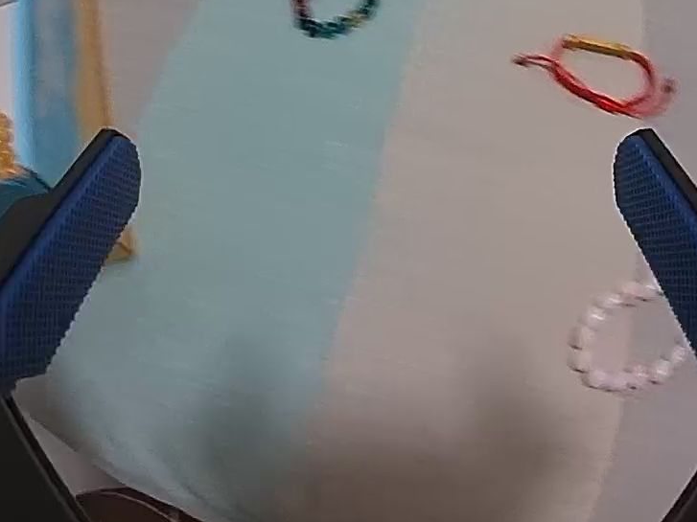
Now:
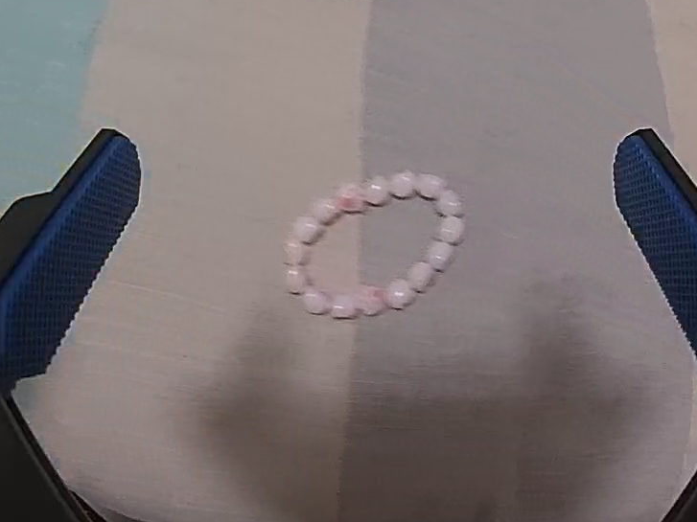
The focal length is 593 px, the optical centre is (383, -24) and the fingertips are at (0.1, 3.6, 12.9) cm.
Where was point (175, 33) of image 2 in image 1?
[472, 132]
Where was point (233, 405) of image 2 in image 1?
[486, 455]
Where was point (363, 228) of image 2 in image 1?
[633, 319]
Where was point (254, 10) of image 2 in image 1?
[546, 121]
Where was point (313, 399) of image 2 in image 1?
[577, 456]
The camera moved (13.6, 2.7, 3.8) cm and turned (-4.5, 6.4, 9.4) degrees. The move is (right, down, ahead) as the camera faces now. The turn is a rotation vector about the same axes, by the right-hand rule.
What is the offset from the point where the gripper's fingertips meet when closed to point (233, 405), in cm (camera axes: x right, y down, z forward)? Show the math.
In image 1: (486, 455)
Lens distortion: too large to triangulate
Estimated depth: about 19.0 cm
Right of the camera: about -6.2 cm
Down from the camera: about 17.6 cm
Offset = (right, down, depth) - fingertips = (-6.2, 17.6, 19.0) - (0.1, 3.6, 12.9) = (-6.3, 14.0, 6.1) cm
Is that point where the fingertips would close? no
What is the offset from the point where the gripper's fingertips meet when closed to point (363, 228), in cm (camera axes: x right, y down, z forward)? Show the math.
In image 1: (633, 319)
Lens distortion: too large to triangulate
Estimated depth: about 23.9 cm
Right of the camera: about -0.9 cm
Down from the camera: about 10.9 cm
Offset = (right, down, depth) - fingertips = (-0.9, 10.9, 23.9) - (0.1, 3.6, 12.9) = (-1.0, 7.3, 11.0) cm
Is that point where the fingertips would close? no
